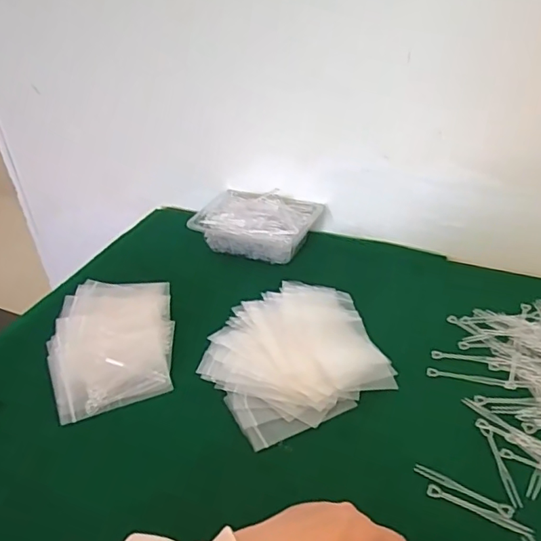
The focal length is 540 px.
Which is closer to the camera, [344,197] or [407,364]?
[407,364]

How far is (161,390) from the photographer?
23.50 inches

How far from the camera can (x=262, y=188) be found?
85.5cm

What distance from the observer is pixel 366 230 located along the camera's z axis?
80.0 cm

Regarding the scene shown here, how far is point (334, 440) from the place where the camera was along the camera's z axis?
53.1 centimetres

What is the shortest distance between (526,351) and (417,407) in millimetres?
147

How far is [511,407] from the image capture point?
546 mm

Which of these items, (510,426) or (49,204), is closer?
(510,426)

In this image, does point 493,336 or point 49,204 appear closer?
point 493,336

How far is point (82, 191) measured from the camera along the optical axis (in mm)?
1010

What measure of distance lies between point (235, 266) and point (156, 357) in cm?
21.6

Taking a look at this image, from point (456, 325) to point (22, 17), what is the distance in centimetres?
79.9

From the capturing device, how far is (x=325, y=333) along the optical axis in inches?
24.84

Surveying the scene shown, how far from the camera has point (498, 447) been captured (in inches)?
20.11

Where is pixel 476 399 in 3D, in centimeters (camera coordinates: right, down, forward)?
(21.4, 13.4, 56.0)

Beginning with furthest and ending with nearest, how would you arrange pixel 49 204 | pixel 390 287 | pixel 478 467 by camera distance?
pixel 49 204
pixel 390 287
pixel 478 467

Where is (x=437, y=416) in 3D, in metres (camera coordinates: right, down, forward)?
(0.170, 0.148, 0.548)

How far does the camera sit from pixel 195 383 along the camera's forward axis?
60.0cm

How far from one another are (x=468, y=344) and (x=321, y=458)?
0.231 meters

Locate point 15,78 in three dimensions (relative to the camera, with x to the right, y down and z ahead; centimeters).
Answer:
(-43.3, -32.5, 91.7)

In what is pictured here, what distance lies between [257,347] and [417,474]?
0.213 metres

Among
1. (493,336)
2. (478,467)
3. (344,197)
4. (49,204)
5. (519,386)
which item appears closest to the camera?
(478,467)

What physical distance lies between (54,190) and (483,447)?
87.2cm
